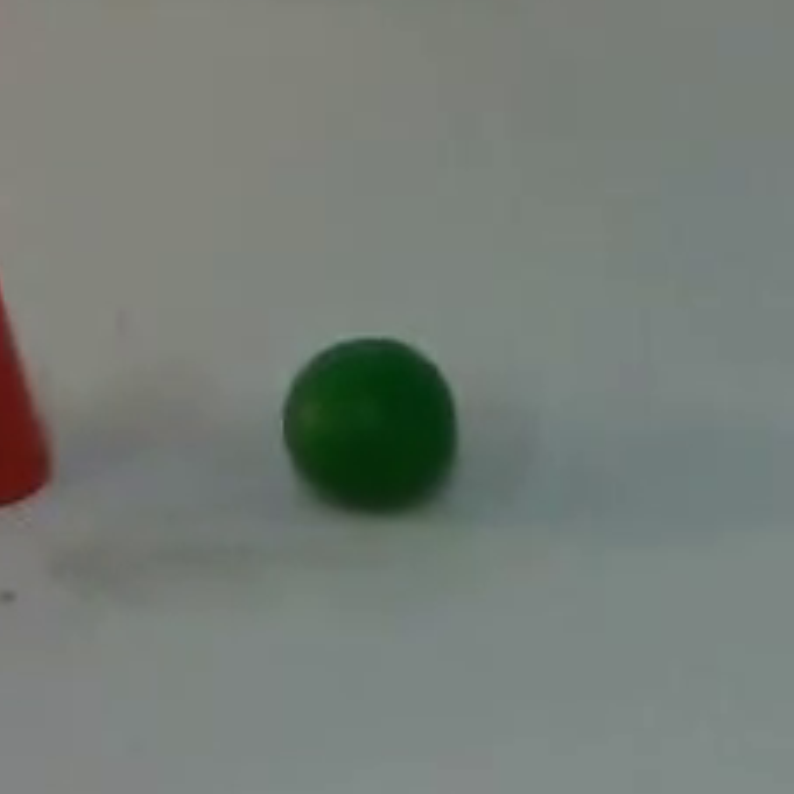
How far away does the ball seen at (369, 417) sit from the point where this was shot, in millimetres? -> Approximately 527 millimetres.
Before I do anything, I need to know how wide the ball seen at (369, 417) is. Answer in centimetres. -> Approximately 4.3 centimetres.
